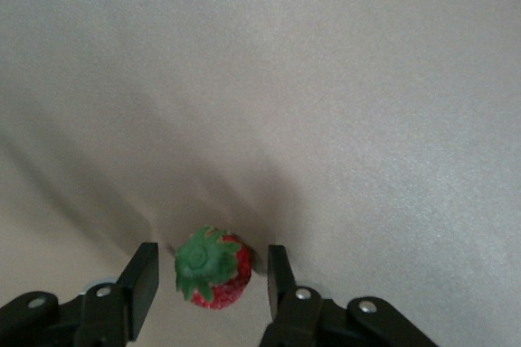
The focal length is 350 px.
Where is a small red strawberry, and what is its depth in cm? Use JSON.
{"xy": [214, 261], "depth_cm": 13.5}
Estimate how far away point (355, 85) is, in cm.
14.0
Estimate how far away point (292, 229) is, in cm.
15.3
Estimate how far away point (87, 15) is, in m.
0.146
